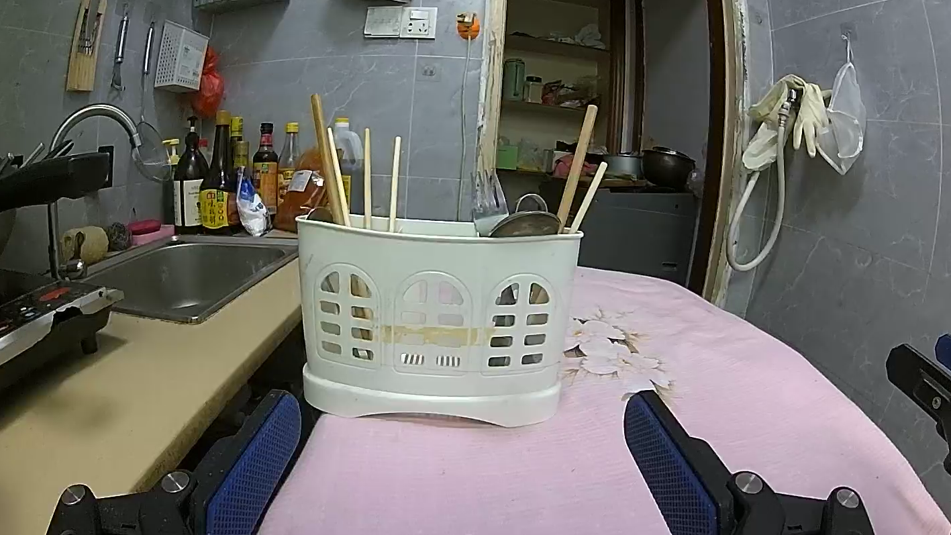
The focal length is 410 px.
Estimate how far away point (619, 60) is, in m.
1.921
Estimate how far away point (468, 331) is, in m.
0.246
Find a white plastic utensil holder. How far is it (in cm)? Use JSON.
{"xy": [420, 318], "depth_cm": 24.3}
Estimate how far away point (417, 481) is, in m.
0.202
